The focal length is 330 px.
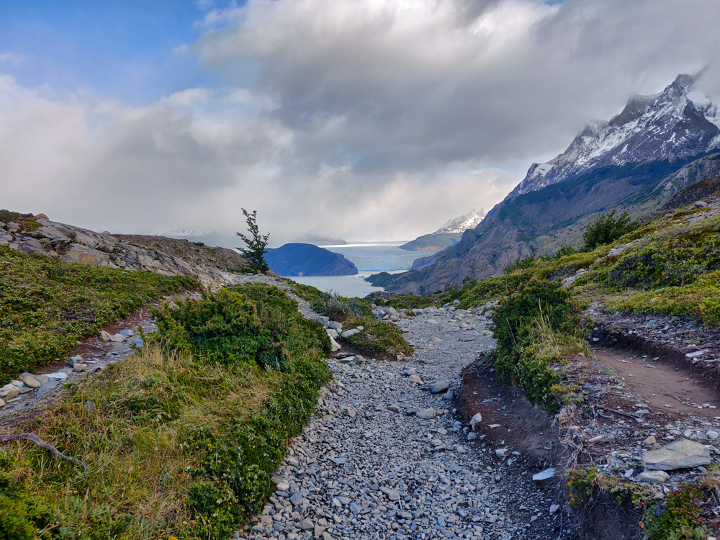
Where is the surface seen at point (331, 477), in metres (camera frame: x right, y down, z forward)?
(-0.51, 3.68, 5.85)

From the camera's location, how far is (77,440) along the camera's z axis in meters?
4.61

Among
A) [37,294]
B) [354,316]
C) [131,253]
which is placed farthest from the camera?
[131,253]

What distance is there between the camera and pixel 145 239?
39.3 metres

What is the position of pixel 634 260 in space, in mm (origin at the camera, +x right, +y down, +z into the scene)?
(11564, -409, 13867)

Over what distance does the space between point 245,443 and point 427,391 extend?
5774 mm

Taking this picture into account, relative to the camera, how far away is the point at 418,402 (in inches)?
350

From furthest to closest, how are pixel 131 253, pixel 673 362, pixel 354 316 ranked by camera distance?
pixel 131 253, pixel 354 316, pixel 673 362

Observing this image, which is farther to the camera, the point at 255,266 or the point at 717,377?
the point at 255,266

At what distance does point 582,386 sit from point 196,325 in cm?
860

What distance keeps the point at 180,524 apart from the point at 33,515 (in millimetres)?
1382

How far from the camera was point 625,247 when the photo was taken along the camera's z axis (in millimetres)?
18938

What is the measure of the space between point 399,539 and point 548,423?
11.0ft

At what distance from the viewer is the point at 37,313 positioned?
29.5 feet

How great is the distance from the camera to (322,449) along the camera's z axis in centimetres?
662

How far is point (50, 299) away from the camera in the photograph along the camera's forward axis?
391 inches

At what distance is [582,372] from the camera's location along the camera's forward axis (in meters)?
6.64

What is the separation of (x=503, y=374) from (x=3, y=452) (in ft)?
29.8

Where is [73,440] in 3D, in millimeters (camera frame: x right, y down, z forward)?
(-3998, 2379, 4602)

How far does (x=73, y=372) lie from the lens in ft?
24.4

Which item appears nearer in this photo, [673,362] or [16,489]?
[16,489]

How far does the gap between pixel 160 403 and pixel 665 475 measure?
7.17 m

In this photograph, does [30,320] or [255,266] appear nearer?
[30,320]
